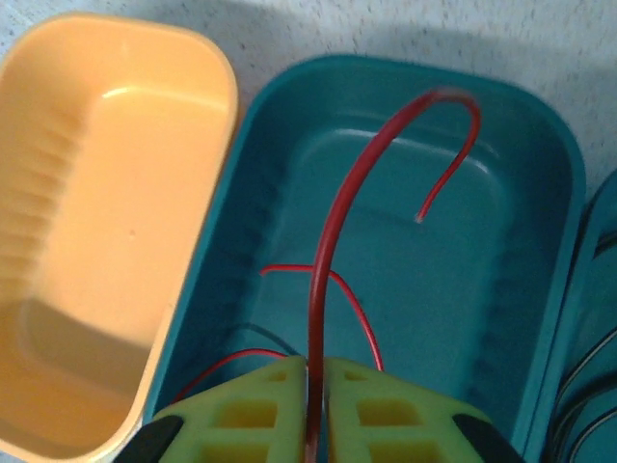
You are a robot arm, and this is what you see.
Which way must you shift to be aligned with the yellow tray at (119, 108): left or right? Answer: left
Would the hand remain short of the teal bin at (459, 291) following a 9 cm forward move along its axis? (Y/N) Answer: Y
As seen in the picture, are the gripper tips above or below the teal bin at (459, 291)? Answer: below
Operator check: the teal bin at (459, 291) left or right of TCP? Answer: right
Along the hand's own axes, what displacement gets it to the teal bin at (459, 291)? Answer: 8.7 cm to the right, 5.6 cm down, 11.8 cm forward
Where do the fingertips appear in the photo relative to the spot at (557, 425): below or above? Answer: above
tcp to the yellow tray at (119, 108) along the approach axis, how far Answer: roughly 22.7 cm
